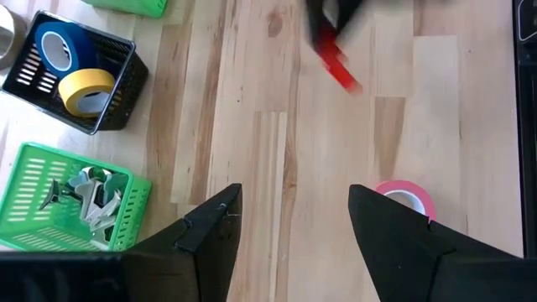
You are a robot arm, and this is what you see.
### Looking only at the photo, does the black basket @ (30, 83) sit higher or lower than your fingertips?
higher

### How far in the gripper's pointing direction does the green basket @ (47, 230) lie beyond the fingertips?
18.0 centimetres

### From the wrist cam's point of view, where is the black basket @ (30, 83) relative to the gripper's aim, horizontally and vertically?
left 32.0 centimetres, then up 2.2 centimetres

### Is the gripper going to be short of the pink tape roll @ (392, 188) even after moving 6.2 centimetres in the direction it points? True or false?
true

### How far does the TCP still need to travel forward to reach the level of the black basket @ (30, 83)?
25.8 centimetres

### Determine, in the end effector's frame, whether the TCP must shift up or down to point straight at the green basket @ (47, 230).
down

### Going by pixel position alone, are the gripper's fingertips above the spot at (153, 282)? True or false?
true

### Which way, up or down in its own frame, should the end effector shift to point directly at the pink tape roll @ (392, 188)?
down

